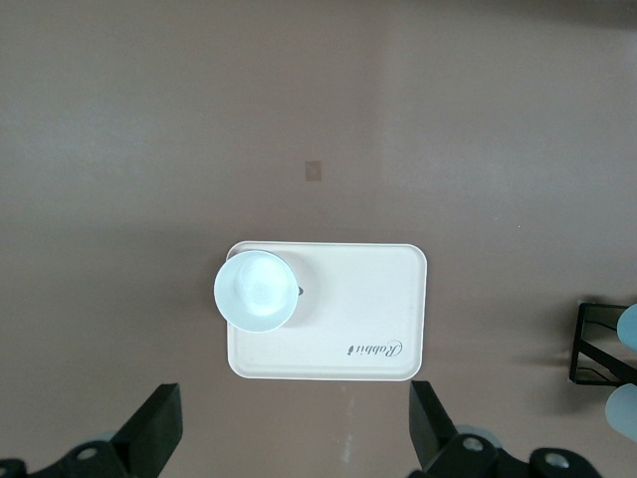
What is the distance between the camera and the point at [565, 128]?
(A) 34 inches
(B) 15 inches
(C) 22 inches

(C) 22 inches

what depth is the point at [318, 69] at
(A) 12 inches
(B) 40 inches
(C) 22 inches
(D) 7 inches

(C) 22 inches

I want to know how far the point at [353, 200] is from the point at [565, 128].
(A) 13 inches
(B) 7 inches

(A) 13 inches

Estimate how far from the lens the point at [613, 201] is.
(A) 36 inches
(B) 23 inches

(B) 23 inches

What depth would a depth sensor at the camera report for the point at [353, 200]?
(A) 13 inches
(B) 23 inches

(B) 23 inches

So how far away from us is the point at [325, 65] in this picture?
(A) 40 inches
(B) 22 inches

(B) 22 inches

